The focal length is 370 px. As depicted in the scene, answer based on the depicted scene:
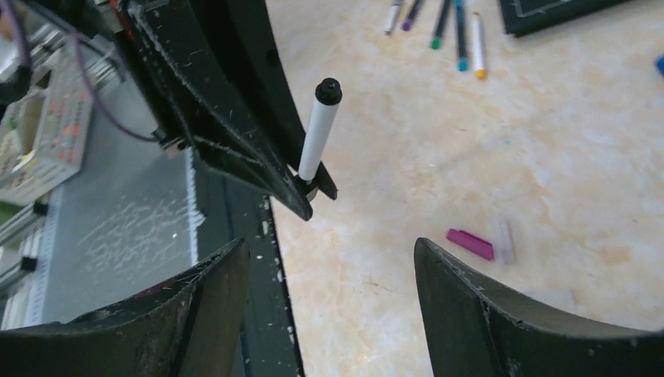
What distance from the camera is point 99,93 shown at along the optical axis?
2.722ft

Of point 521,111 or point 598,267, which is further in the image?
point 521,111

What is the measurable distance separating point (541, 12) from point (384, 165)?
0.205m

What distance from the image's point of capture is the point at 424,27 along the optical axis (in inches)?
16.98

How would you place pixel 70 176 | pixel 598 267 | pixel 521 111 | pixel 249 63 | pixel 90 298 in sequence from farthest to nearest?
pixel 70 176
pixel 90 298
pixel 521 111
pixel 598 267
pixel 249 63

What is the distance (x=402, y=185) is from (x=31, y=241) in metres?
0.755

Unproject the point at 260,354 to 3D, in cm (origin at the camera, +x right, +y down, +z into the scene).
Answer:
(-7.3, 17.0, 37.1)

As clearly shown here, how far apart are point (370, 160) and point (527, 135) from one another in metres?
0.155

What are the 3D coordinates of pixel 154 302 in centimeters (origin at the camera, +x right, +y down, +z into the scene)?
(-4.1, 2.6, 8.4)

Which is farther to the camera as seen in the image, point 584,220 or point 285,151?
point 584,220

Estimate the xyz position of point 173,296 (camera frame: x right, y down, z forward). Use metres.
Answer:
(-0.038, 0.026, 0.087)

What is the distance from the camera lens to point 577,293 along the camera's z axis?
10.17 inches

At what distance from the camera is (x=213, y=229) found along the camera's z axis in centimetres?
47.4

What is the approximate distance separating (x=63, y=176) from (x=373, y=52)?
0.666 m

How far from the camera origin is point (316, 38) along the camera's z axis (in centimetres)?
52.7

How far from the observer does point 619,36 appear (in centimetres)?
31.3

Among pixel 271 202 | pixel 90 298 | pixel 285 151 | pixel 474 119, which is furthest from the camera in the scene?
pixel 90 298

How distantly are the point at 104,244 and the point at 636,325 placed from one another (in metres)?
0.670

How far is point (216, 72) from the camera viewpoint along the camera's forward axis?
0.557ft

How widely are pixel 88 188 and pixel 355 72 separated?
1.814 ft

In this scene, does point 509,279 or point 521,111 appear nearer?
point 509,279

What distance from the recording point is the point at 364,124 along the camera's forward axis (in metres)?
0.421

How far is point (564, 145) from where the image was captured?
0.302 m
